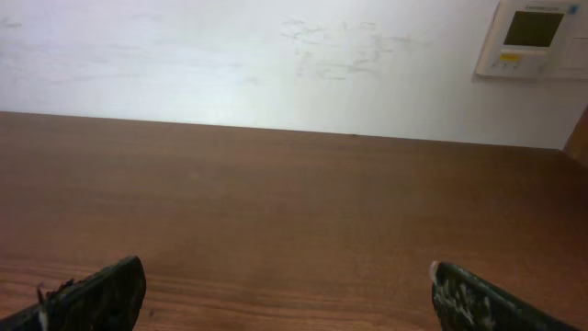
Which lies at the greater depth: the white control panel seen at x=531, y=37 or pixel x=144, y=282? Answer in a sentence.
Comparing how far the white control panel seen at x=531, y=37 and pixel x=144, y=282 are from the camera, the farther is the white control panel seen at x=531, y=37.
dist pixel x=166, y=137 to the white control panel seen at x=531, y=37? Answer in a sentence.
Measured in 3D, the distance from pixel x=166, y=137 to the white control panel seen at x=531, y=37 is 69.0 cm.
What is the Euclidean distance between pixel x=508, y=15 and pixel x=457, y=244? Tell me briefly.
The distance of pixel x=508, y=15 from pixel x=457, y=244 is about 42.1 cm.
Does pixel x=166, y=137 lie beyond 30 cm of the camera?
yes
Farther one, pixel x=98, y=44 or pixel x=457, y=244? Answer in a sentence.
Checking pixel x=98, y=44 against pixel x=457, y=244, the farther from the camera turns out to be pixel x=98, y=44.
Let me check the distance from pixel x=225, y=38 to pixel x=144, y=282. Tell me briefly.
As the crow flies, pixel x=225, y=38 to pixel x=144, y=282 is 53.5 cm.
